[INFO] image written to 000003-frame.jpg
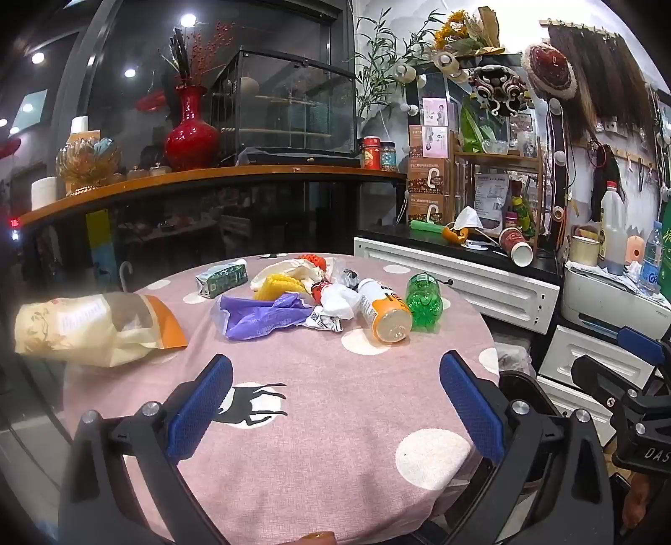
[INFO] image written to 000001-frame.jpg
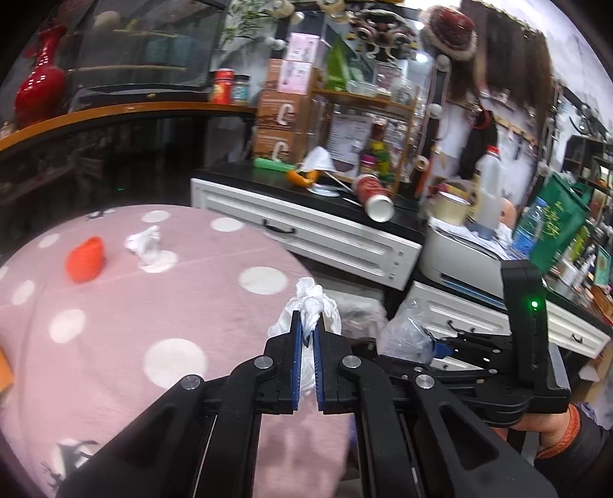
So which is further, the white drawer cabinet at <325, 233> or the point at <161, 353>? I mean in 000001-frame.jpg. the white drawer cabinet at <325, 233>
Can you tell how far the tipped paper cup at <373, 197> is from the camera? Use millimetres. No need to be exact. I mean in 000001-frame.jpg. about 528 mm
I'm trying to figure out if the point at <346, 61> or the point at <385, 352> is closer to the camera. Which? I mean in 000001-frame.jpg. the point at <385, 352>
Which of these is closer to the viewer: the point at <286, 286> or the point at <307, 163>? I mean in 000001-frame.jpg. the point at <286, 286>
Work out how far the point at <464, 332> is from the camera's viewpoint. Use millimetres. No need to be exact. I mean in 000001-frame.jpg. about 198 mm
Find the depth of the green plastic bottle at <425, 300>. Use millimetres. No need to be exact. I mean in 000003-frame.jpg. about 358 mm
